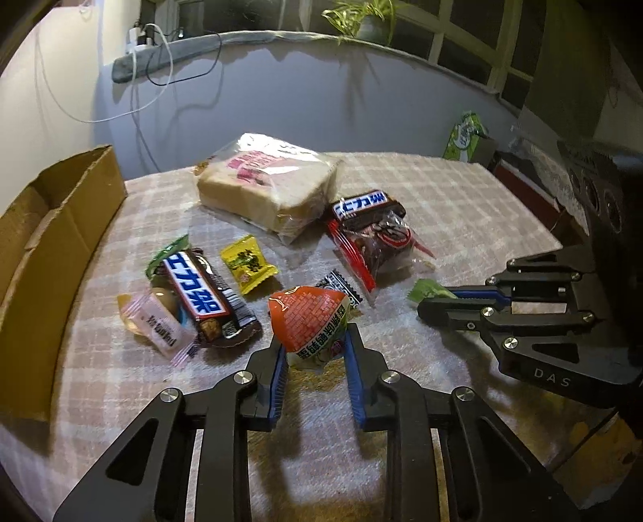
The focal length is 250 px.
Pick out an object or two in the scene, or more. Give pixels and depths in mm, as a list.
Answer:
- orange-topped snack packet (312, 321): 94 mm

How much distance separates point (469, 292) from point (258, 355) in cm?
12.6

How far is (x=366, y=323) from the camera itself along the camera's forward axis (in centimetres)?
14.9

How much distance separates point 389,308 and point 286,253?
0.083m

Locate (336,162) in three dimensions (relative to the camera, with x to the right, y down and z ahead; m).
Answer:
(0.017, -0.091, 0.203)

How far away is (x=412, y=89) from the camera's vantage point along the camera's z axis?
1.939ft

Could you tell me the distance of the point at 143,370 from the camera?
0.354 ft

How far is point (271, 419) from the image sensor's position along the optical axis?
6.6 cm

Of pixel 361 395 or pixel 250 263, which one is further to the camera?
pixel 250 263

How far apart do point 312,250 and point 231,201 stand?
77 mm

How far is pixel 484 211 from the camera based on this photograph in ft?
0.881

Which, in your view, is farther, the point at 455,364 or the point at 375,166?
the point at 375,166

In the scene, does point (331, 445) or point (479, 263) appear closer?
point (331, 445)

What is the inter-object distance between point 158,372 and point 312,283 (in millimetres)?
114

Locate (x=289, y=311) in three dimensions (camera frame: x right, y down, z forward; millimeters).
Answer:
(-11, 17, 93)

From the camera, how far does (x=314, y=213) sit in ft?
0.590

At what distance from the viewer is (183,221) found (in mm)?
190

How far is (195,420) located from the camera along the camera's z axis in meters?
0.062
